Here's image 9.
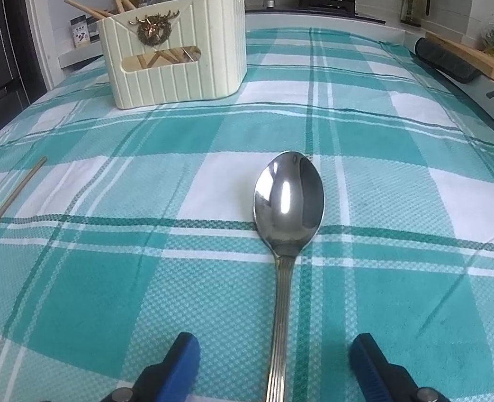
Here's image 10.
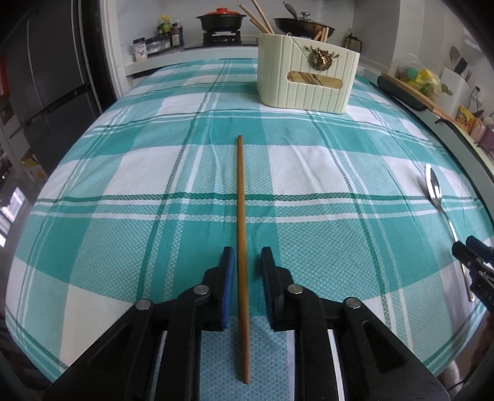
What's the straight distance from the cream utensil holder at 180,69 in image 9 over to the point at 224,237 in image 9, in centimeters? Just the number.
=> 22.3
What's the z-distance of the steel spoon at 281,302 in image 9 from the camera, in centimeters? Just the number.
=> 12.5
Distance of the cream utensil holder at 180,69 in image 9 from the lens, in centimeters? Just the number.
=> 29.5
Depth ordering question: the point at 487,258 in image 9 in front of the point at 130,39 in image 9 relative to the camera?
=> Yes
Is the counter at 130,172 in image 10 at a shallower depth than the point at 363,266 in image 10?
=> No
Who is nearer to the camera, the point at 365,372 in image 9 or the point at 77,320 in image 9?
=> point at 365,372 in image 9
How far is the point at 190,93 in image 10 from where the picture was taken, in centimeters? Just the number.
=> 32.6
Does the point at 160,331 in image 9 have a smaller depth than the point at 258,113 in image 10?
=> Yes
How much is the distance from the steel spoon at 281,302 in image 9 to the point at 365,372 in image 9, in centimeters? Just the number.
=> 5.2
